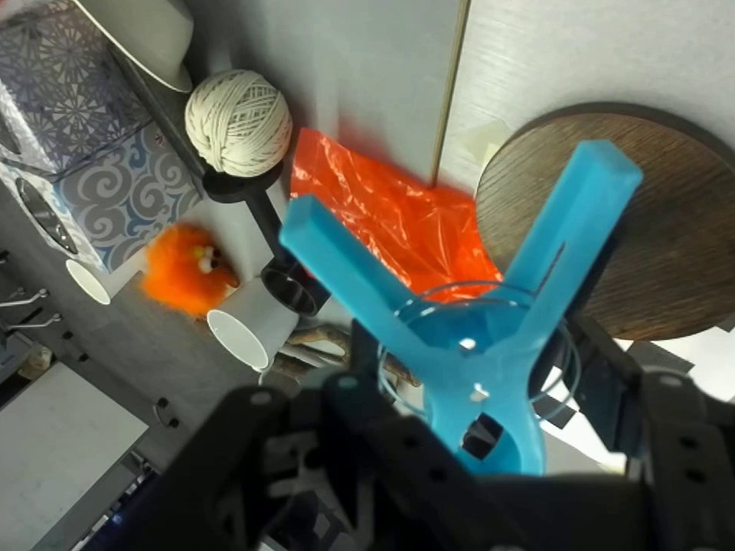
What is the depth value of the point at <157, 511> (cm)? Just the number.
8.6
Report the depth value at the point at <132, 263>. (in cm) Just the number.
75.3
What's the z-distance of the light-blue peg at <476, 368> from the camera (cm)? Just the number.
16.4
Is the camera closer to the orange fluffy toy at <185, 268> than to the point at <224, 507>? (Y/N)
N.
Distance of the point at <5, 175> from camera < 40 centimeters? (Y/N)
N.
What's the camera's distance to the point at <501, 254> (cm)? Just the number.
38.5
What's the z-distance of the point at <324, 338> from the camera (cm)? Just the number.
64.3
